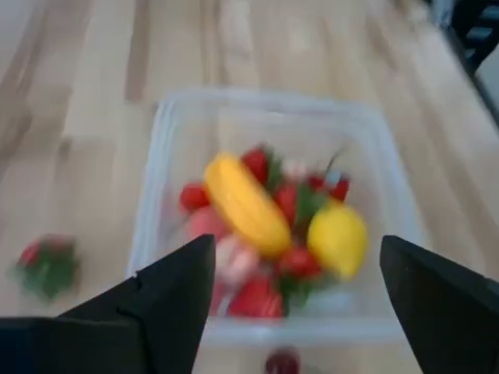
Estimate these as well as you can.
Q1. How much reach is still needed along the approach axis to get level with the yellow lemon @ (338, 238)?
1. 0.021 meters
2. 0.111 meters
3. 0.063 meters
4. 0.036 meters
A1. 2

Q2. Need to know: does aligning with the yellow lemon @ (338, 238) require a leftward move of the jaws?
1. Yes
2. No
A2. 2

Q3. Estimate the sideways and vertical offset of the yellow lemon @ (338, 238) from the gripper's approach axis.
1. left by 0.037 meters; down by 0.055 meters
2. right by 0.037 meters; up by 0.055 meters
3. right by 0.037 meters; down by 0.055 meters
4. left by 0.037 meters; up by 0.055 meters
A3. 3

